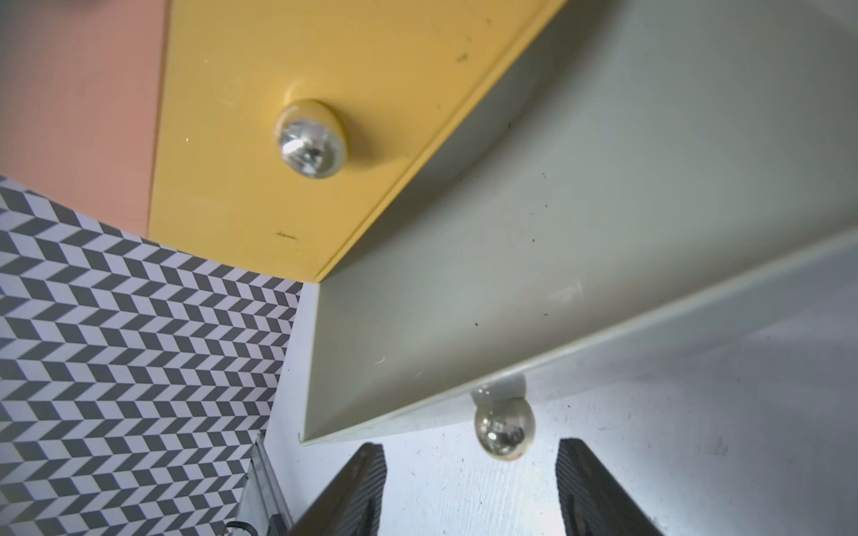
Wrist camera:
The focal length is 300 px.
Sideways, where's the yellow drawer near 400,64 compared to the fingertips?
Answer: 0.7 inches to the left
Along the approach direction, how far must the gripper still advance to reach the yellow drawer near 400,64?
Answer: approx. 1.2 inches
teleop check: sideways distance from claw to the drawer knob near 308,131?
Answer: 1.6 inches to the left
In the image, to point at the drawer knob near 308,131, up or down for the end effector?
Answer: up
My hand camera: how far up or down to the yellow drawer near 400,64 from my aim?
Answer: 3.9 inches up
Along the gripper's forward direction, how far do the fingertips have left to the drawer knob near 308,131?
Answer: approx. 1.0 inches
